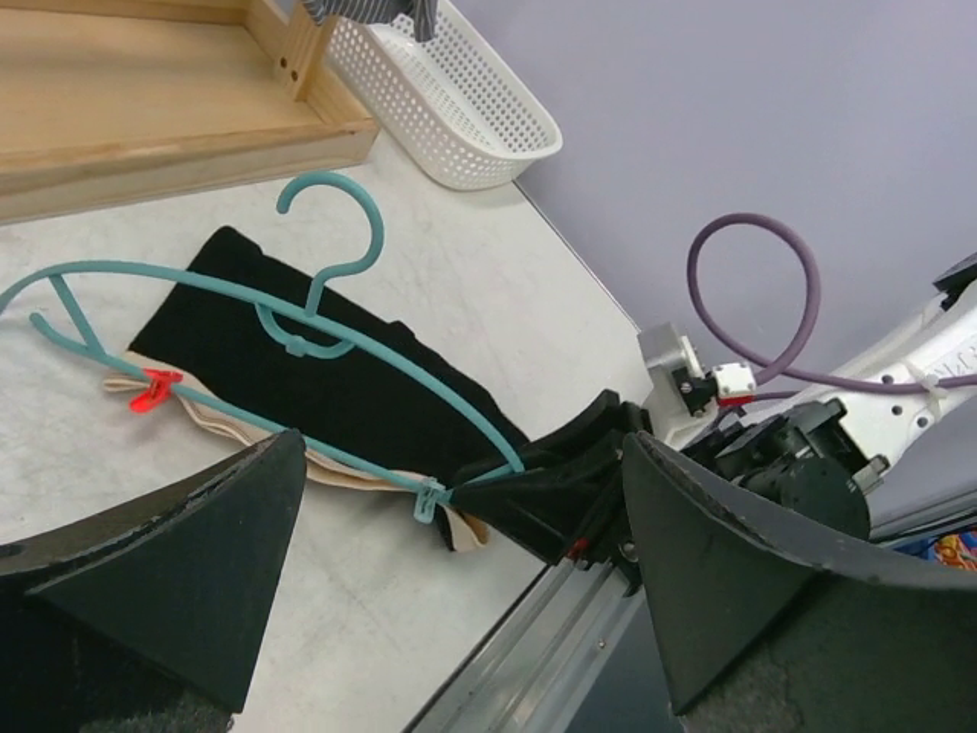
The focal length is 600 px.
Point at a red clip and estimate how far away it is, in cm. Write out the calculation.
Pixel: (157, 393)
Endpoints: (147, 410), (164, 371)
Span in the image = √((164 - 147)² + (410 - 371)²) = 43 px
Physical span ≈ 2.8 cm
Depth = focal length × physical span / span in the image = 600 × 2.8 / 43 = 39.1 cm
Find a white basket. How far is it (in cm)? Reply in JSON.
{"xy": [422, 106], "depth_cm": 68.8}
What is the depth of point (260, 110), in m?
0.635
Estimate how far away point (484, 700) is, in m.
0.434
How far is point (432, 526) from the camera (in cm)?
48.8
